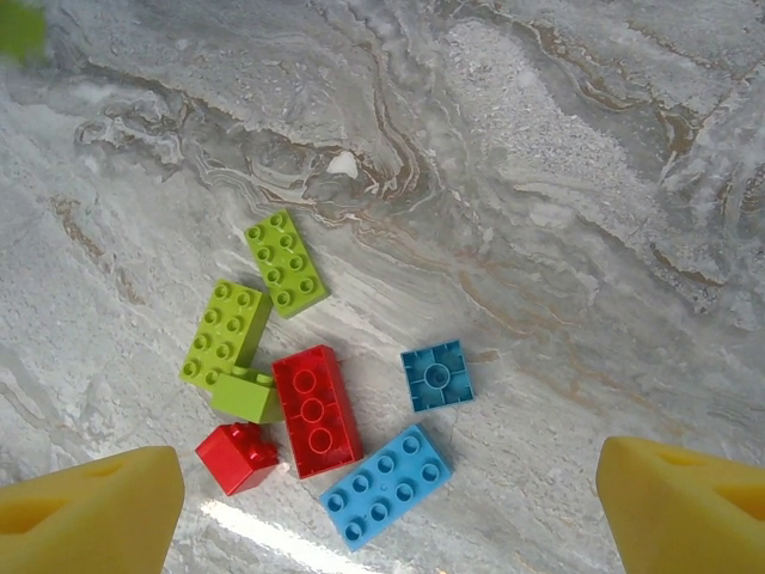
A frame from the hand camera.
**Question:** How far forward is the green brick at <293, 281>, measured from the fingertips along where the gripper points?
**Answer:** Approx. 7.4in

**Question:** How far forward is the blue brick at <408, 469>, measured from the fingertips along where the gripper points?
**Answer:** Approx. 4.1in

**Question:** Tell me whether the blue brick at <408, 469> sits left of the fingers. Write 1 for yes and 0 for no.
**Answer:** 0

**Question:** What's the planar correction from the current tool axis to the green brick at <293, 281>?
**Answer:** Left: 2.2in, then down: 1.8in

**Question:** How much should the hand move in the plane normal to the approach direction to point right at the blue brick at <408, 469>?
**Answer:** Right: 0.4in, then down: 4.4in

